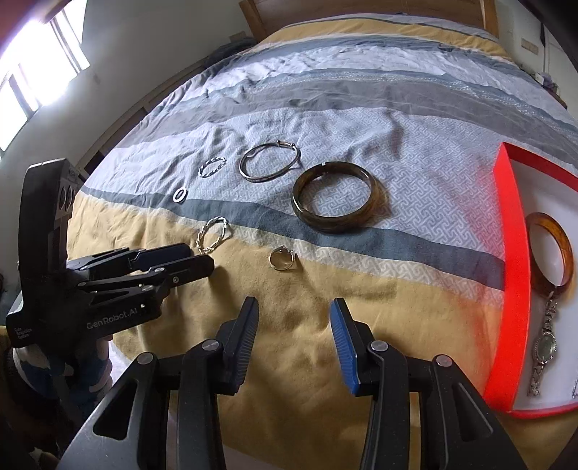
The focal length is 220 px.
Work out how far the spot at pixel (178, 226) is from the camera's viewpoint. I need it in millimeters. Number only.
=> 220
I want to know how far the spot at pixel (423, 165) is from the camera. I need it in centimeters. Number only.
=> 17.1
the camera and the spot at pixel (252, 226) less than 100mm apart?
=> No.
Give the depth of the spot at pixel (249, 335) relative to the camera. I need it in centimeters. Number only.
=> 9.2
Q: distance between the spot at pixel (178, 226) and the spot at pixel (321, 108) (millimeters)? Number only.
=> 241
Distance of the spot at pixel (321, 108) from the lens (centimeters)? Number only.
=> 26.6
